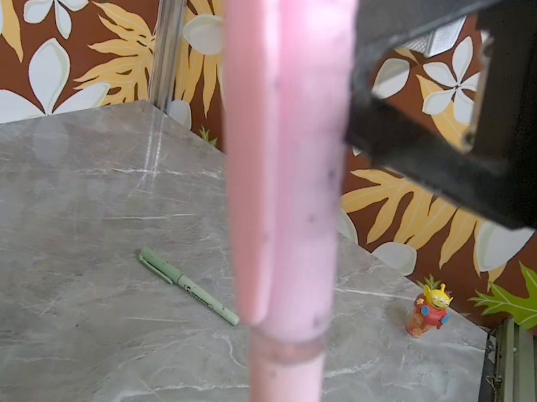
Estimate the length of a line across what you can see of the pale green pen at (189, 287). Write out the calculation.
Physical size ≈ 13.9 cm
Edges: (139, 250), (237, 324)
Apparent size = sqrt((237 - 139)^2 + (324 - 250)^2) = 123 px
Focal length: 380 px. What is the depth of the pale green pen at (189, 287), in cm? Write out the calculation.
Depth = focal length * physical size / apparent size = 380 * 13.9 / 123 = 42.9 cm
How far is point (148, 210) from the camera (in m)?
0.511
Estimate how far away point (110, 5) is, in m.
0.596
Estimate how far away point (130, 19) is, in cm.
63.8
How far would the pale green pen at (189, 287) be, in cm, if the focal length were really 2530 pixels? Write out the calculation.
Depth = focal length * physical size / apparent size = 2530 * 13.9 / 123 = 285.9 cm
